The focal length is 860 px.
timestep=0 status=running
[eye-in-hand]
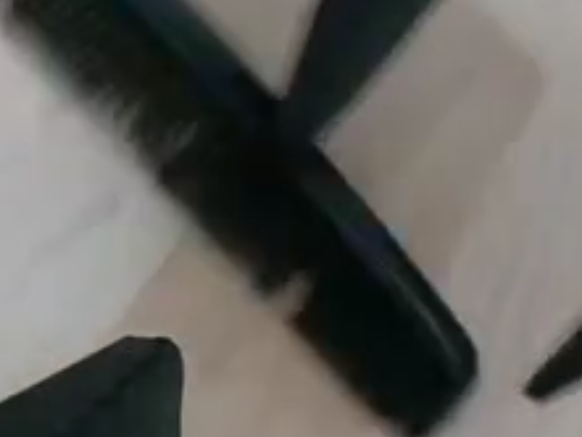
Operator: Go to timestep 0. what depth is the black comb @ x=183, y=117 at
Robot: Depth: 15.5 centimeters.
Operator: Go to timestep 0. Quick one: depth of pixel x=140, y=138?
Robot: Depth: 15.1 centimeters.
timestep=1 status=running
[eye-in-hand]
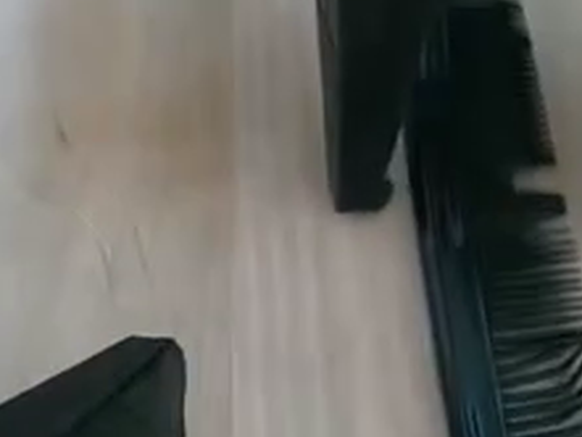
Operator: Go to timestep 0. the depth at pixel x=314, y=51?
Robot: The camera is 14.8 centimeters from pixel x=314, y=51.
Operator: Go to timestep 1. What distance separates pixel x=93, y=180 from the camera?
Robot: It's roughly 13.8 centimeters from the lens.
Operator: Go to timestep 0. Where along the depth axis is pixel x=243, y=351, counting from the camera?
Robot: Pixel x=243, y=351 sits about 14.9 centimeters away.
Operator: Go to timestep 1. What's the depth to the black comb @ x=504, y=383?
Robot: Its depth is about 14.4 centimeters.
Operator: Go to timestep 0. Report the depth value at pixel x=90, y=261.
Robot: 14.1 centimeters or so.
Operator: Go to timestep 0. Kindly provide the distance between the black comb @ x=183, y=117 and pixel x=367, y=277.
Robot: They're about 4.5 centimeters apart.
